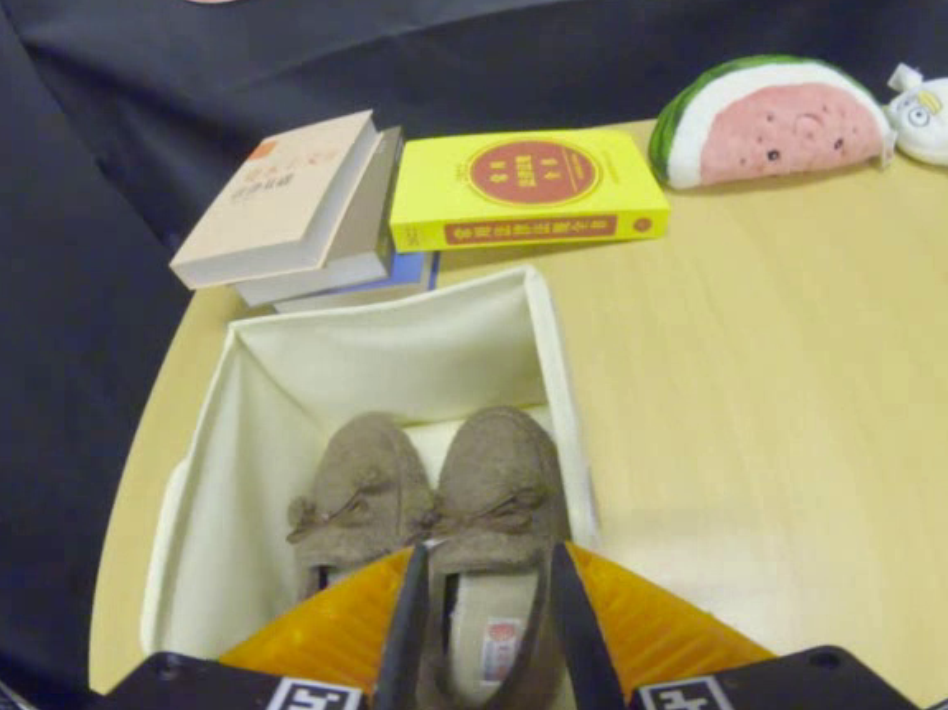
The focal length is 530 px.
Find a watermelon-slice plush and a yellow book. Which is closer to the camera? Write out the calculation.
Watermelon-slice plush: pixel (775, 116), depth ≈ 46.5 cm
Yellow book: pixel (526, 185), depth ≈ 52.0 cm
Comparison: 46.5 < 52.0
Closer: watermelon-slice plush
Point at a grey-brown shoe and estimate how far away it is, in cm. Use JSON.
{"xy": [365, 490], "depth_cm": 29.3}
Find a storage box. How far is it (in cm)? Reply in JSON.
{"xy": [439, 355], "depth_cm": 30.7}
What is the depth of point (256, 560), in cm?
24.5
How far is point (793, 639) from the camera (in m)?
0.23
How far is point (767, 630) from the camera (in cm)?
24.2
